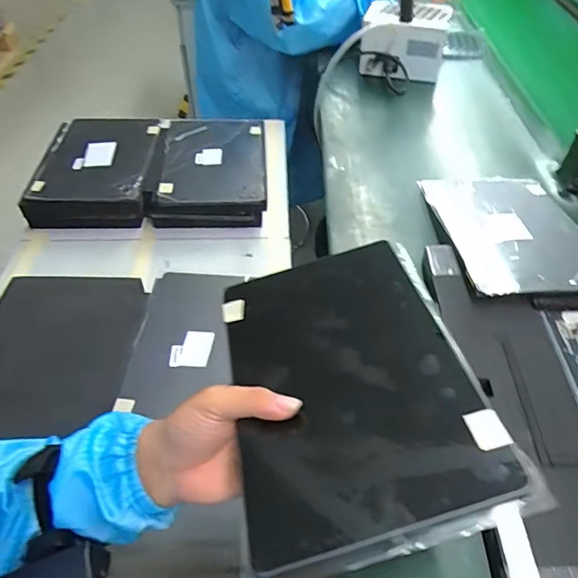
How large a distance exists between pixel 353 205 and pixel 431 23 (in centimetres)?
44.2

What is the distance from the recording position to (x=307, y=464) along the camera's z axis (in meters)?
0.313

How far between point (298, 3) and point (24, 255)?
27.61 inches

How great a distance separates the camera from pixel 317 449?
32.0cm

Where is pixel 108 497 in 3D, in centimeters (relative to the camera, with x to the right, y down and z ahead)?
(-13.2, 15.3, 36.6)

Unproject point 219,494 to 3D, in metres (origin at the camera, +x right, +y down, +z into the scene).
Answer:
(-0.051, 0.151, 0.364)

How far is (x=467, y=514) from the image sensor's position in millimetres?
269

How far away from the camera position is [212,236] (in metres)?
0.786

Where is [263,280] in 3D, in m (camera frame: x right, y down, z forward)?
(-0.024, -0.008, 0.458)

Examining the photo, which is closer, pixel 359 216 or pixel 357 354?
pixel 357 354

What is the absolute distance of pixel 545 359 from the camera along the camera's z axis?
0.461 meters

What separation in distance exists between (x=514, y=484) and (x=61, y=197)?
0.704m

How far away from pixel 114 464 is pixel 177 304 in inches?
12.07

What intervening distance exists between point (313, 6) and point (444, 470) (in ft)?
3.179

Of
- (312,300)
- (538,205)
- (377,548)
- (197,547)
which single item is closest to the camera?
(377,548)

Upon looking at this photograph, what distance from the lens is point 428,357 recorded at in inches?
13.65

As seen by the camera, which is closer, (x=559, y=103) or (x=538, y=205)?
(x=538, y=205)

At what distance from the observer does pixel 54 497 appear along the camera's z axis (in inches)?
13.75

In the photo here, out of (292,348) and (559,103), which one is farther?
(559,103)

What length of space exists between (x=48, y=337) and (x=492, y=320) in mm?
535

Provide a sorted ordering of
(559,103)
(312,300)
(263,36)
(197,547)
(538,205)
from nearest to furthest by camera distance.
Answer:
1. (312,300)
2. (538,205)
3. (197,547)
4. (263,36)
5. (559,103)

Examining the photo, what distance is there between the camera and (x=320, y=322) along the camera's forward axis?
397 millimetres

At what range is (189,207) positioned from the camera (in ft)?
2.450
